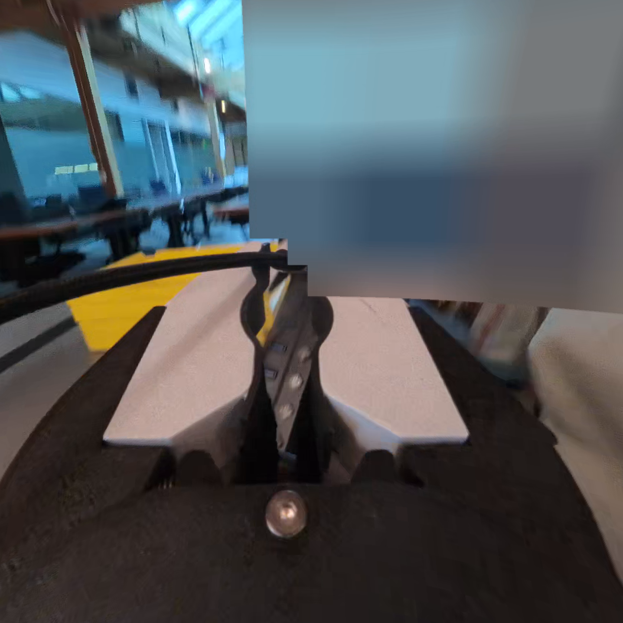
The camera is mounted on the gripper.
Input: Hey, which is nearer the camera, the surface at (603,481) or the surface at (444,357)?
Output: the surface at (444,357)
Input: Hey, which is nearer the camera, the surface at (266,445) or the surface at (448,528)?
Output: the surface at (448,528)
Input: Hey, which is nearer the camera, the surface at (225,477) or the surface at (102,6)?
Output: the surface at (225,477)
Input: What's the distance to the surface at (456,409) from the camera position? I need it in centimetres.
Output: 7.2 centimeters
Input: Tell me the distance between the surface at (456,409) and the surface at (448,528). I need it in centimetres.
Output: 2.4 centimeters
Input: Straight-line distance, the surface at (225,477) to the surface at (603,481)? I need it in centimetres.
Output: 22.3 centimeters
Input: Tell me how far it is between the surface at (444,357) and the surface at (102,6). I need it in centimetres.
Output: 536.0 centimeters
